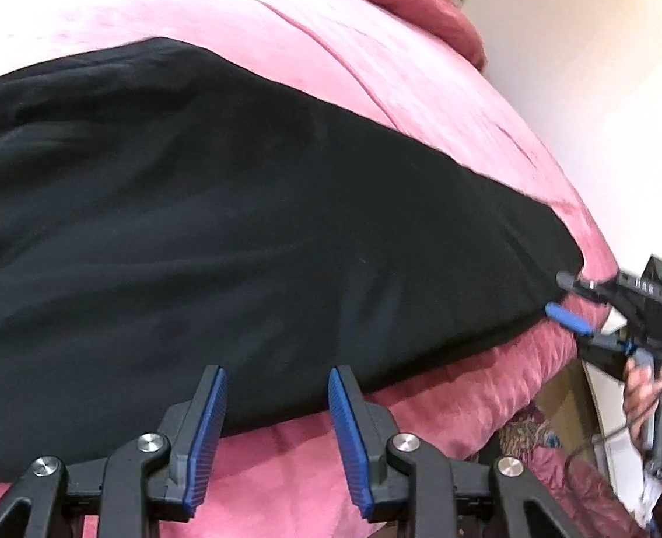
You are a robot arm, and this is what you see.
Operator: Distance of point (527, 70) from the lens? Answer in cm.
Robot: 168.5 cm
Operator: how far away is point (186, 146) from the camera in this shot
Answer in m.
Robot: 0.185 m
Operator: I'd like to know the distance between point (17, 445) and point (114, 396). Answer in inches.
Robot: 1.8 in
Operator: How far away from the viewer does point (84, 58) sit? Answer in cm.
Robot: 14.8 cm
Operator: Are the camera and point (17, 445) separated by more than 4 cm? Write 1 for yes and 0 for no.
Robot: 1
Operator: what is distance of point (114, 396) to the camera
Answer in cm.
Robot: 11.3 cm
